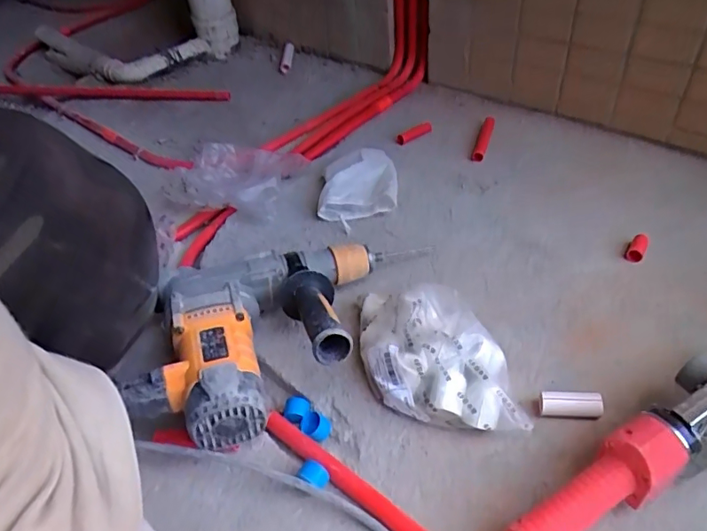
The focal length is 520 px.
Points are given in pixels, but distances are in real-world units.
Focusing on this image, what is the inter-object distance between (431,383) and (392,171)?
1.301ft

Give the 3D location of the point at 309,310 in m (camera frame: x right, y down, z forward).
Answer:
(-0.049, 0.050, 0.572)

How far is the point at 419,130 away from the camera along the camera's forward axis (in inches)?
40.36

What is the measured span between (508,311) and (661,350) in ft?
0.568

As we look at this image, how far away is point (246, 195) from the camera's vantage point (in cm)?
83.5

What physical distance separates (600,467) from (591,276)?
0.329 metres

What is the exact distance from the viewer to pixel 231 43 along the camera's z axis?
1235mm

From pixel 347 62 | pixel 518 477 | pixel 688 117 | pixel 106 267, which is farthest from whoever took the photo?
pixel 347 62

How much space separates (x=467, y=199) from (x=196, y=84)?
0.681 metres

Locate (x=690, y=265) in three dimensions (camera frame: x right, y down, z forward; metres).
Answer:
(0.447, 0.001, 0.684)

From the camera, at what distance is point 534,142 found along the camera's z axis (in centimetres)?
96.2

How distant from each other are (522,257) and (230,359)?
428 mm

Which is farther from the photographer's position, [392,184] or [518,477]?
[392,184]

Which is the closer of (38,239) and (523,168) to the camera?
(38,239)

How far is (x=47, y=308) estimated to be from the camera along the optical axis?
21.0 centimetres

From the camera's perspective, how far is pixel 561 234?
0.753 m

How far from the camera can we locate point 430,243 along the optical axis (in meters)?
0.738

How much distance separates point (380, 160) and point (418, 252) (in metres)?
0.202

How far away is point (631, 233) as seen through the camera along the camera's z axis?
0.739 meters

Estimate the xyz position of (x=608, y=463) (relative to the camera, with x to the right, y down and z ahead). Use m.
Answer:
(0.216, 0.168, 0.439)

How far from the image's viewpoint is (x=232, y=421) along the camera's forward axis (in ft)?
1.651

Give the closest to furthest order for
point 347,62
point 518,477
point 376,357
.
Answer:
point 518,477 → point 376,357 → point 347,62

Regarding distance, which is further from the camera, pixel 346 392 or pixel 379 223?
pixel 379 223
